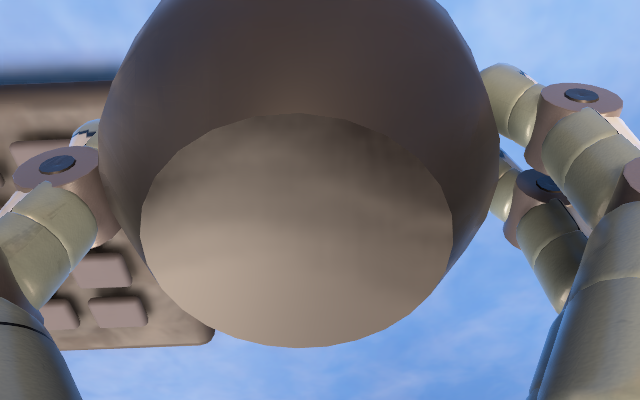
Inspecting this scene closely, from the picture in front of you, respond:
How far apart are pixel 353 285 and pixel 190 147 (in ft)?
0.142

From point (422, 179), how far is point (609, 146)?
0.034m

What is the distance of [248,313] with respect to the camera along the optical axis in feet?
0.326

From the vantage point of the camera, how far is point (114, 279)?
313mm

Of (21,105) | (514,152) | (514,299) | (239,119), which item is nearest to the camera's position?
(239,119)

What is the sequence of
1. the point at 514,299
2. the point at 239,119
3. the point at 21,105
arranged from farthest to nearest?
the point at 514,299 > the point at 21,105 > the point at 239,119

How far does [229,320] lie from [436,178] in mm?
55

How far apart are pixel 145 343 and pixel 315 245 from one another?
13.21 inches

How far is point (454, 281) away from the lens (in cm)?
37.2

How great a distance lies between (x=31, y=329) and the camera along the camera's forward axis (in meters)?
0.069

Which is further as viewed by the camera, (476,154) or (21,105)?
(21,105)

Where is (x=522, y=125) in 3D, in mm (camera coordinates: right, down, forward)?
(46, -17, 104)

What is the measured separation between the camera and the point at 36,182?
0.097 metres

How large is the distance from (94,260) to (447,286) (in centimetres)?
26.6

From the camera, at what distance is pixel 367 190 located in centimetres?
8.0

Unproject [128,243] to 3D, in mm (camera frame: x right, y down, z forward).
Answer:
(-129, 29, 308)

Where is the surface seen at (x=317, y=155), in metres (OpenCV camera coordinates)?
(0.000, -0.007, 0.076)

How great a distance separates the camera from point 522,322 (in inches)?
15.91

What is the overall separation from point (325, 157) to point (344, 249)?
0.021 m

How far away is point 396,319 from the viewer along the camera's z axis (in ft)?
0.331

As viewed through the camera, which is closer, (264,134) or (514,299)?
(264,134)

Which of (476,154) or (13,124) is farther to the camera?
(13,124)

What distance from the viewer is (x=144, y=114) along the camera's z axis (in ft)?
0.268
